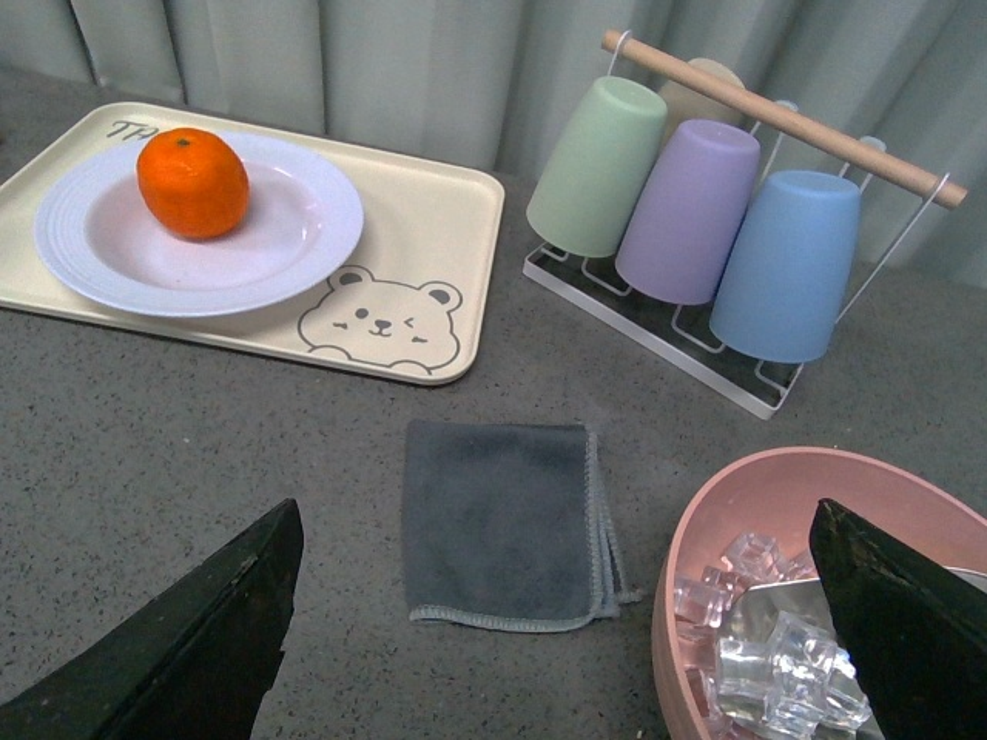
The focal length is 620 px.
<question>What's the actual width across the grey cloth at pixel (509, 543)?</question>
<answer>12.2 centimetres, roughly.</answer>
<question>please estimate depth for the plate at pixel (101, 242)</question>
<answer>I'd estimate 43.3 centimetres.</answer>
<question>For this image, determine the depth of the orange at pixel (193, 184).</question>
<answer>The orange at pixel (193, 184) sits about 43.8 centimetres away.</answer>
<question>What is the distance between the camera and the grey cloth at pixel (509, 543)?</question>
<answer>Close to 34.3 centimetres.</answer>
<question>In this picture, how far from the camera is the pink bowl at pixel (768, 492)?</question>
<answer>Maybe 31.5 centimetres.</answer>
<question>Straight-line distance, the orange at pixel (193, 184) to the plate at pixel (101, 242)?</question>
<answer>Around 7.7 centimetres, point to point.</answer>
